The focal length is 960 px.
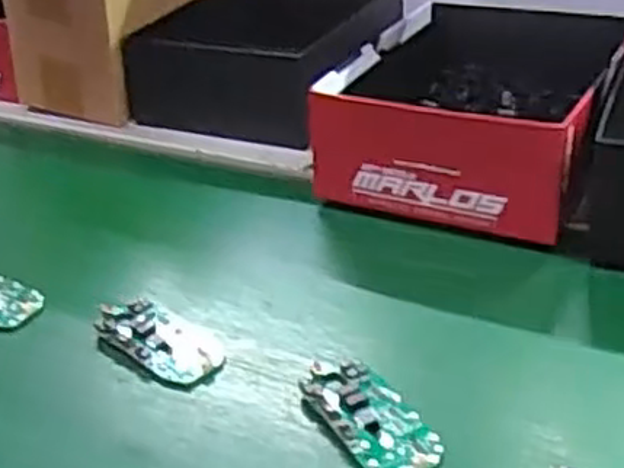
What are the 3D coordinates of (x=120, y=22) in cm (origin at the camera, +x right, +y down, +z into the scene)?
(-16.8, -18.5, 81.9)

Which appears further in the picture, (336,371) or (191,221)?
(191,221)

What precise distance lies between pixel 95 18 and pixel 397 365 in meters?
0.429

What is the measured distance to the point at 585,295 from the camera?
623 mm

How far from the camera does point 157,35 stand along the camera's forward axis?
0.871 m

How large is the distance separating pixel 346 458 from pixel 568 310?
0.617 feet

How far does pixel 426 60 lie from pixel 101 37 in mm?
288

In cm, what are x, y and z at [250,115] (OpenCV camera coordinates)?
(-6.3, -12.3, 98.5)

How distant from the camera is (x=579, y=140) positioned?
24.85 inches

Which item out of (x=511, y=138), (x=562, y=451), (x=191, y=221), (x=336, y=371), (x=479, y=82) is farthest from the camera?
(x=191, y=221)

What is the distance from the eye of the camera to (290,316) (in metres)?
0.624

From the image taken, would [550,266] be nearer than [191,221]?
Yes

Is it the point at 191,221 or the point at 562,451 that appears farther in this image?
the point at 191,221

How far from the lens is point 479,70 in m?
0.851

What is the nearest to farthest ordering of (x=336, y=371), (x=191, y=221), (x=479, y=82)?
(x=336, y=371) < (x=479, y=82) < (x=191, y=221)

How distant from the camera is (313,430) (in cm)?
53.0

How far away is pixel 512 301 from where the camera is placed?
63.1 centimetres

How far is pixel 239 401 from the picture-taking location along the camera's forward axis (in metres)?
0.552

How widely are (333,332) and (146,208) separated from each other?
0.415 m

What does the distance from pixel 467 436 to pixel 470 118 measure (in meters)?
0.229

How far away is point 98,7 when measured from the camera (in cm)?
80.5

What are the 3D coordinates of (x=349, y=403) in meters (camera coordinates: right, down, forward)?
(0.020, 0.093, 0.534)

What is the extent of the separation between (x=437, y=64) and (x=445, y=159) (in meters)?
0.211
